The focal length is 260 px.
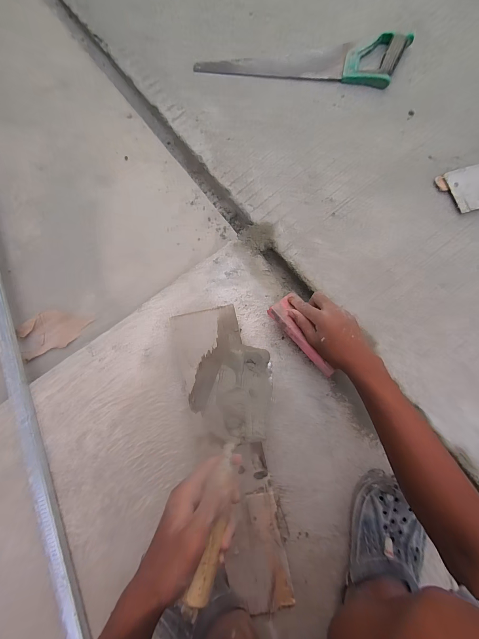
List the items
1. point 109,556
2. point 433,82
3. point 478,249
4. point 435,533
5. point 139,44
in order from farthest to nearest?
1. point 139,44
2. point 433,82
3. point 478,249
4. point 109,556
5. point 435,533

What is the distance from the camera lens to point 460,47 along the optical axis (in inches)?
22.00

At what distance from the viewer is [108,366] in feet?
1.628

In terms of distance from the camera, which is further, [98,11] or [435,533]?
[98,11]

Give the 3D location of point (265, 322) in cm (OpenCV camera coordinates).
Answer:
(5.0, 0.7, 50.6)

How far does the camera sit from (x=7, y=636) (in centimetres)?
41.8

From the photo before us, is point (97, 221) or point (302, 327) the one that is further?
point (97, 221)

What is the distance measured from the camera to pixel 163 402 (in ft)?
1.594

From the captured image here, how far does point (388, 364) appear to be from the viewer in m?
0.492

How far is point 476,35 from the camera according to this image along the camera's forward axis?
1.848 feet

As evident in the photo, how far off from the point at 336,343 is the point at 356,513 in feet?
0.938

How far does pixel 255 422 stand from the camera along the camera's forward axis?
0.364 meters

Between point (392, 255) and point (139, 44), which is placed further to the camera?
point (139, 44)

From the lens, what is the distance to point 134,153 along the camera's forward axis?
0.593 meters

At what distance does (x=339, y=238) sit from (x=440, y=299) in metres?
0.217

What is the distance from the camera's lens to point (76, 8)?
66.3 centimetres

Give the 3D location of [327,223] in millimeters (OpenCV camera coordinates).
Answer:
(180, -196, 530)

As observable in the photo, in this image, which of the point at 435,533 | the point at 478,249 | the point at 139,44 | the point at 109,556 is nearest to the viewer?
the point at 435,533

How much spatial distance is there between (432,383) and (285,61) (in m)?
0.748

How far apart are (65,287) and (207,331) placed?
1.078ft

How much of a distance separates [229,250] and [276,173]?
199mm

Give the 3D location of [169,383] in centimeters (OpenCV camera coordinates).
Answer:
(-13.1, 12.0, 48.9)

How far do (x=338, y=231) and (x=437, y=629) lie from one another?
52.9 cm
